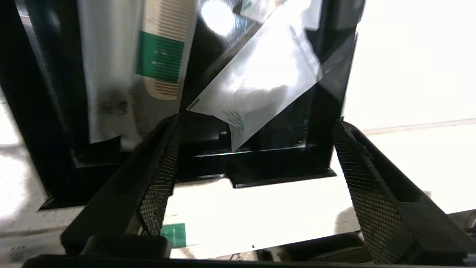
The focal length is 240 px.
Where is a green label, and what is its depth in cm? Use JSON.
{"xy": [161, 50], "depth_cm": 16.5}
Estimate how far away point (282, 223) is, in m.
0.27
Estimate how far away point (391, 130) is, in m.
0.25
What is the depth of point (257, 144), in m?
0.21
